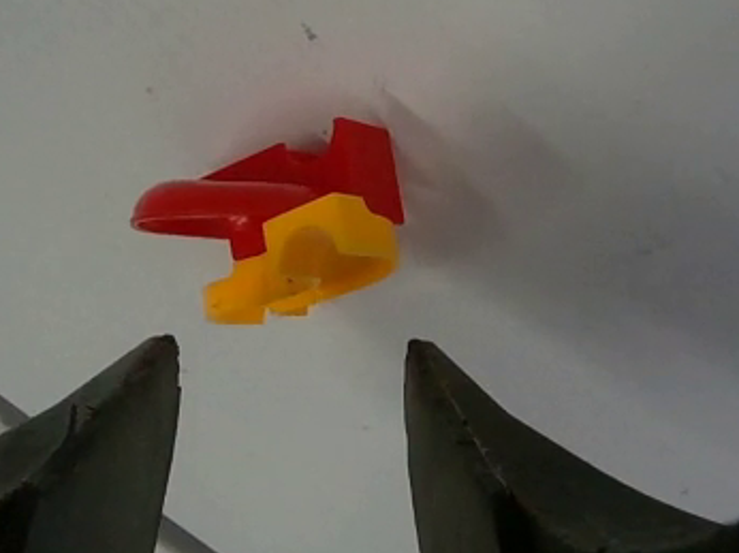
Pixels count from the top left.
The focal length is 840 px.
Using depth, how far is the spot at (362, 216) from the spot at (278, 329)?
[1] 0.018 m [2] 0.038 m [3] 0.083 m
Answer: 3
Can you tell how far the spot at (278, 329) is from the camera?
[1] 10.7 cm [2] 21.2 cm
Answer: 2
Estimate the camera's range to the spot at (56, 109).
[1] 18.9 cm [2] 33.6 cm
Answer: 1
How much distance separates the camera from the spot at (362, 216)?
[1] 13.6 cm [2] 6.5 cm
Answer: 1
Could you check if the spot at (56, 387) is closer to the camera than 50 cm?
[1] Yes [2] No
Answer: 1
